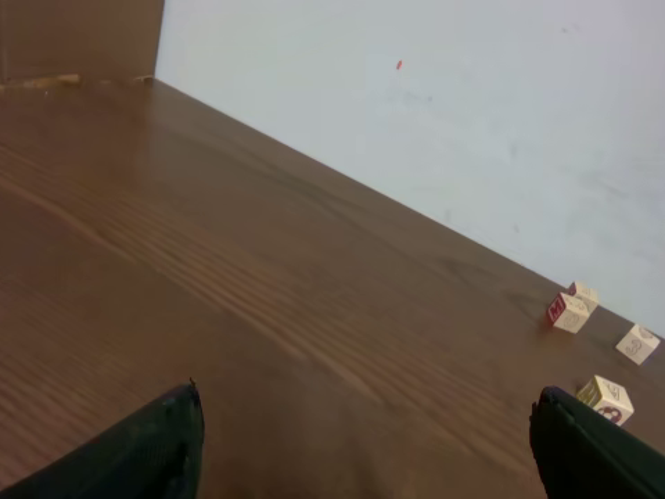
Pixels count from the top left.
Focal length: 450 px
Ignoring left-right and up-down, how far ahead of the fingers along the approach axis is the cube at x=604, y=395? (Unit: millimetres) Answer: ~218 mm.
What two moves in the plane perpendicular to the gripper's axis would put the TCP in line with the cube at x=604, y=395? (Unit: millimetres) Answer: Right: 200 mm / down: 207 mm.
